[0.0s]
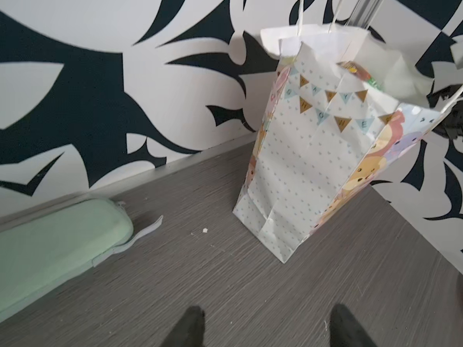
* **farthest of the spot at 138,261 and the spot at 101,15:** the spot at 138,261
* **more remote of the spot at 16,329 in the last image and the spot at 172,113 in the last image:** the spot at 172,113 in the last image
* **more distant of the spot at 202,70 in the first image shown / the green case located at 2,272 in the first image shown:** the spot at 202,70 in the first image shown
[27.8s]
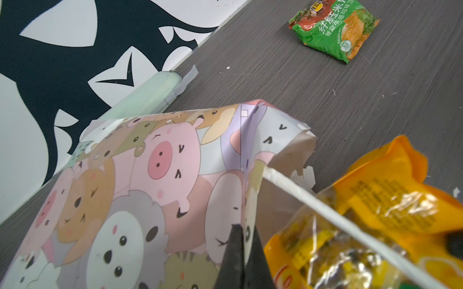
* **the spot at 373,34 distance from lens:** 32.2cm
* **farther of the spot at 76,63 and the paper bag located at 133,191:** the spot at 76,63
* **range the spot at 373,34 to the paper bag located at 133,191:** 45.6cm
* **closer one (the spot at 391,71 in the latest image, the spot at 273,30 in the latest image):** the spot at 391,71 in the latest image
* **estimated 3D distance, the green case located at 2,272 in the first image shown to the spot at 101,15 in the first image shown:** 24.4cm
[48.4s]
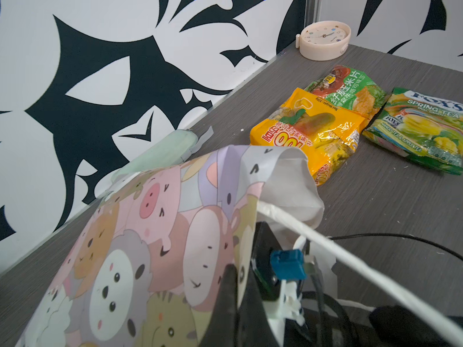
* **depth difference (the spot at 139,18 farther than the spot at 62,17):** 5.5cm
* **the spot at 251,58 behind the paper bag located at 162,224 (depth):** 38.0cm
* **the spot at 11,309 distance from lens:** 32.5cm
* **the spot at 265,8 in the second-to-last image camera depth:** 42.6cm
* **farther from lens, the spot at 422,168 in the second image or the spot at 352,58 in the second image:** the spot at 352,58 in the second image
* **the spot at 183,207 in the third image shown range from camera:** 14.3cm
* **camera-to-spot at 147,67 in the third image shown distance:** 37.4cm
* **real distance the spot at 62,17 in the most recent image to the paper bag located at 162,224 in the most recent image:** 32.8cm
